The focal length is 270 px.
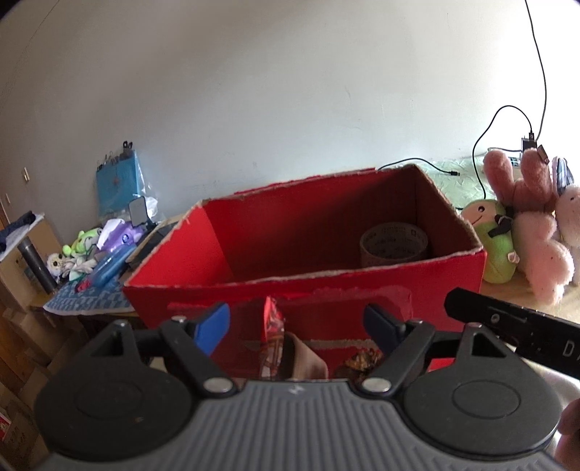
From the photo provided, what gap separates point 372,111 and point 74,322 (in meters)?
1.228

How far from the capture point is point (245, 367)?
0.210m

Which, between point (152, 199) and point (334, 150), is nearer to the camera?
point (334, 150)

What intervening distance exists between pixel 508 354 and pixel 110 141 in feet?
3.554

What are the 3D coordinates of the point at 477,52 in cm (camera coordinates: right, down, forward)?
(43.4, -45.9, 42.6)

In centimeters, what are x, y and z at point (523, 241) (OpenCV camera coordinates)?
(23.4, 0.1, 21.0)

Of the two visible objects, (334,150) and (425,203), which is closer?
(425,203)

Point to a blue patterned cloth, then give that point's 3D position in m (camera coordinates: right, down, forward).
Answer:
(90, 300), at (-0.485, 0.140, 0.480)

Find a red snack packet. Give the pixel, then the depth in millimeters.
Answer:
[272,326], 167 millimeters

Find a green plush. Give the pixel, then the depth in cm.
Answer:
(494,238), 23.7 cm

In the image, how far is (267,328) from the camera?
164 mm

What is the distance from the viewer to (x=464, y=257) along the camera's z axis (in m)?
0.146

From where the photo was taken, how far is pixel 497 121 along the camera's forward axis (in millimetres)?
511

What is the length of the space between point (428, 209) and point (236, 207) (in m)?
0.230

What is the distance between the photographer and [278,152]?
69.4cm

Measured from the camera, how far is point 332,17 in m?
0.466

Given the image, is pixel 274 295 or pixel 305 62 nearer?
pixel 274 295

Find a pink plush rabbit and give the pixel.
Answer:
(533, 232)

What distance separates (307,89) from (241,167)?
0.943 feet

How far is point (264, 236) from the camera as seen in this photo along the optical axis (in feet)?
1.171

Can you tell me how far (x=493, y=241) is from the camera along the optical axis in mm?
237
